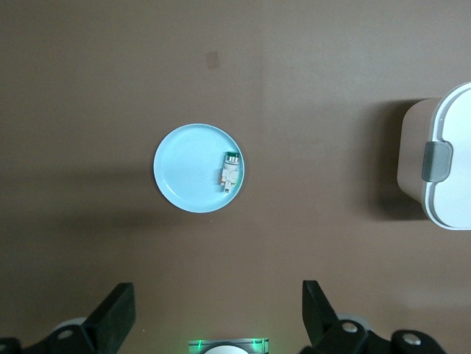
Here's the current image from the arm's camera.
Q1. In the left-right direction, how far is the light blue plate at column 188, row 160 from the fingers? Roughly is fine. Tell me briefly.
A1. Roughly 9 centimeters left for the light blue plate.

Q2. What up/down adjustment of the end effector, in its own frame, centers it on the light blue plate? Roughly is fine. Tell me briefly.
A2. 6 centimeters up.

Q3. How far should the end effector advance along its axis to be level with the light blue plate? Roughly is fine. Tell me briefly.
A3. 43 centimeters from the fingertips.

